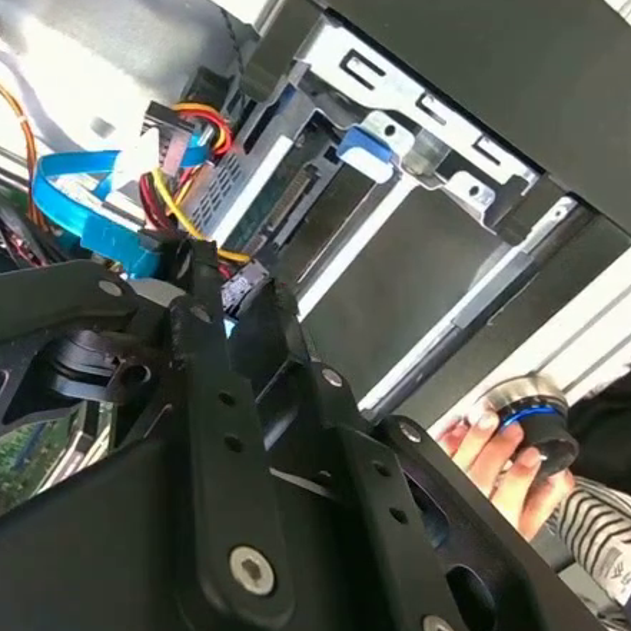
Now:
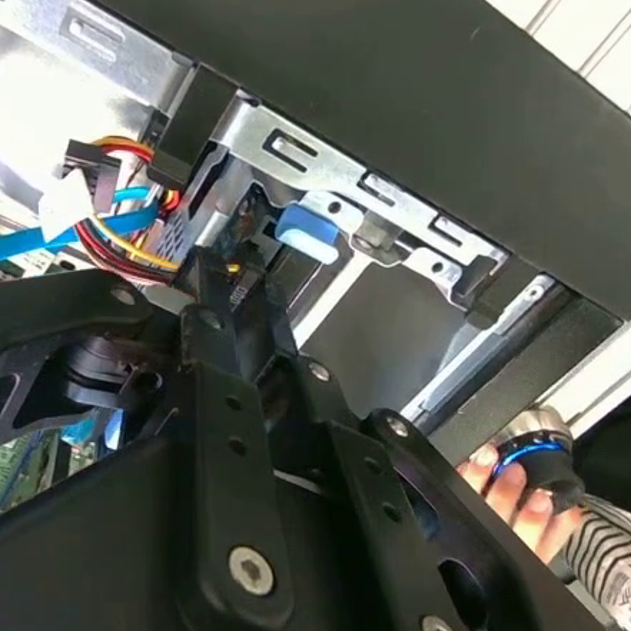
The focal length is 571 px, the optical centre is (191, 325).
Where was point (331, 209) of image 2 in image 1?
[387, 132]
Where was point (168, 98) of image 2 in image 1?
[262, 17]
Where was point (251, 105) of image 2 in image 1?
[333, 26]
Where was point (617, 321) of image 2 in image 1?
[629, 239]
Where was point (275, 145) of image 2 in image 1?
[349, 64]
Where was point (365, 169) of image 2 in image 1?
[424, 90]
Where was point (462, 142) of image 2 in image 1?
[509, 65]
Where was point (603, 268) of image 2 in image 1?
[620, 188]
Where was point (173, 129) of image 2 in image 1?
[264, 46]
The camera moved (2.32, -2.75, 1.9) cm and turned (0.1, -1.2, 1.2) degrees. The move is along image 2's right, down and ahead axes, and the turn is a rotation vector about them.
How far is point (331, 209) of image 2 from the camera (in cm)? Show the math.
Same point in image 1: (387, 132)
Lens distortion: small
Corrected for the turn = (387, 132) rotated by (-0.1, 1.2, -1.2) degrees = (396, 127)
Shift in y = 127 - 209 = -82 px
Pixels from centre = 127 - 325 = -198 px
Depth = (focal length × move down - pixels from centre × move ahead) / shift = (571 × (-2.75) - (-198) × 1.9) / (-82) = (-1570.25 - (-376.2)) / (-82) = -1194.05 / (-82) = 14.6 cm
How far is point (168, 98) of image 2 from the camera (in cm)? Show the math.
Same point in image 1: (262, 17)
Lens distortion: small
Corrected for the turn = (262, 17) rotated by (-0.1, 1.2, -1.2) degrees = (268, 16)
Shift in x = 268 - 168 = 100 px
Pixels from centre = 268 - 191 = 77 px
Depth = (focal length × move right - pixels from centre × move ahead) / shift = (571 × 2.32 - 77 × 1.9) / 100 = (1324.72 - 146.3) / 100 = 1178.42 / 100 = 11.8 cm
